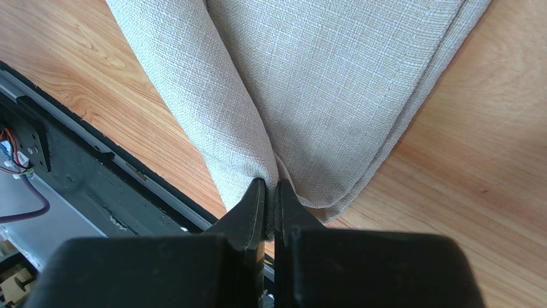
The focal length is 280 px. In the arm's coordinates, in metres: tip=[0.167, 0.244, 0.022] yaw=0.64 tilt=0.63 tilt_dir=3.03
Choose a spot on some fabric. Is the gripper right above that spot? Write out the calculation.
Fabric: pixel (293, 80)
Spot straight below the gripper: (283, 170)
Offset right in the image: about 0.007 m
Offset up in the image: about 0.053 m
Image right, in the arm's axes = (cos(yaw), sin(yaw)) = (cos(0.64), sin(0.64)) = (0.802, 0.597)
Image up, in the arm's axes = (-sin(yaw), cos(yaw)) = (-0.597, 0.802)
Move = offset right * image right + offset up * image up = 0.007 * (0.802, 0.597) + 0.053 * (-0.597, 0.802) = (-0.026, 0.047) m
New position = tip + move = (0.167, 0.244) + (-0.026, 0.047) = (0.141, 0.291) m
Length of the move = sqrt((-0.026)^2 + 0.047^2) = 0.054 m
Lined up (within 0.02 m)? 0.054 >= 0.02, so no
